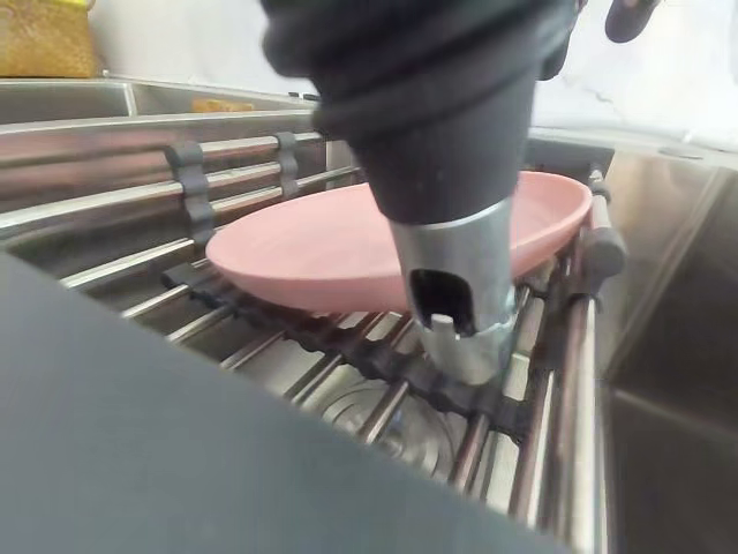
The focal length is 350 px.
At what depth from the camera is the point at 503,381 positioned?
0.334ft

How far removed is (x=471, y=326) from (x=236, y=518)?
0.066m

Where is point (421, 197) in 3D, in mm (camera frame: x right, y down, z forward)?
(11, -17, 65)

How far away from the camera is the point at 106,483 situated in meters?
0.038

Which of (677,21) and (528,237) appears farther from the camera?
(677,21)

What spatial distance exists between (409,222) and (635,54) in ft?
1.587

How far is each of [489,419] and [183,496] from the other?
3.03 inches

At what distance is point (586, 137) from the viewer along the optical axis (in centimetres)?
39.5

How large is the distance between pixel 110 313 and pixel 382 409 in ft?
0.227

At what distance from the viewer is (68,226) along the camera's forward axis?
0.158m

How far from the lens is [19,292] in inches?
2.77

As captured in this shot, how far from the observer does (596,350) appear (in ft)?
0.270

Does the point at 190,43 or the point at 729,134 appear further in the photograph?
the point at 190,43

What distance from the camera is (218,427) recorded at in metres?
0.049

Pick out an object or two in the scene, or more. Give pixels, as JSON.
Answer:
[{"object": "dish", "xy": [336, 248]}]

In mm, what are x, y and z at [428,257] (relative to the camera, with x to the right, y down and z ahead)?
(15, -7, 75)

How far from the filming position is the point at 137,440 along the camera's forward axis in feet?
0.144

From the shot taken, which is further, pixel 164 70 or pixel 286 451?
pixel 164 70
